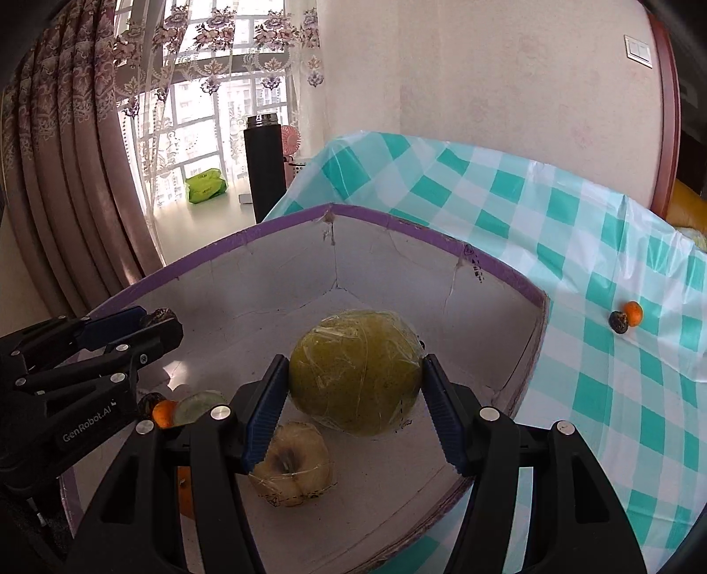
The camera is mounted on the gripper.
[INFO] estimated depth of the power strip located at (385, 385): can't see any power strip
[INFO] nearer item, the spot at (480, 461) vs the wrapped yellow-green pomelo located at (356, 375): the spot at (480, 461)
